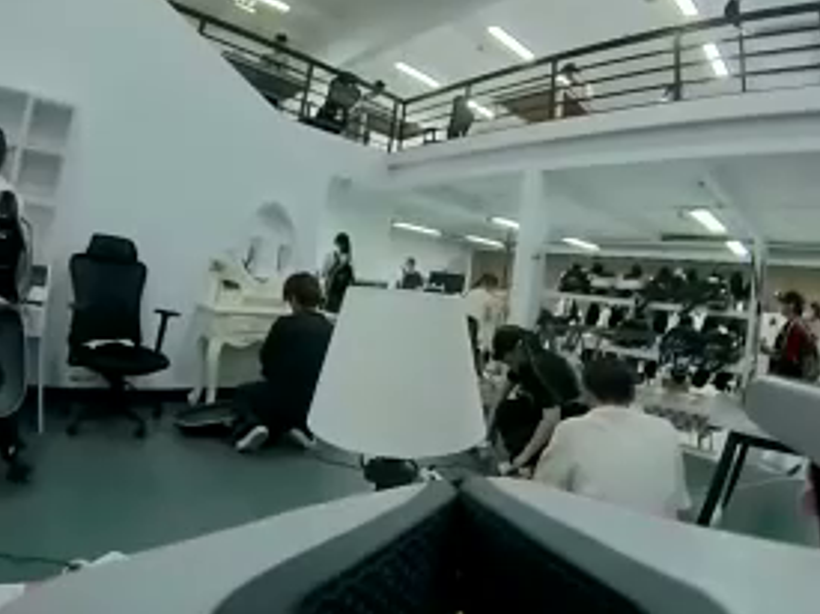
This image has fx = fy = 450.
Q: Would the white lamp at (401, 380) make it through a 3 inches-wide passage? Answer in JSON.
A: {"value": false}
